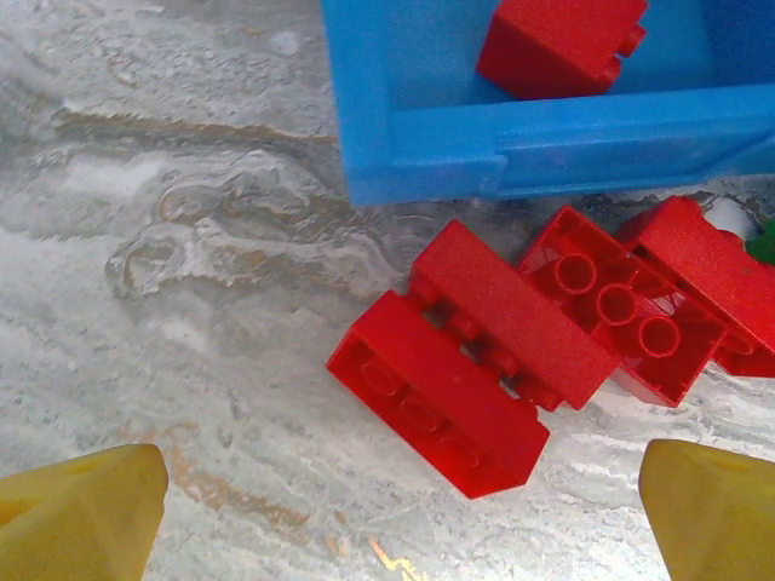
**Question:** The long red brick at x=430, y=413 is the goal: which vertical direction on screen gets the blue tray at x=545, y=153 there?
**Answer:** Down

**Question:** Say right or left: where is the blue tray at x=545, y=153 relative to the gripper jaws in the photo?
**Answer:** Right

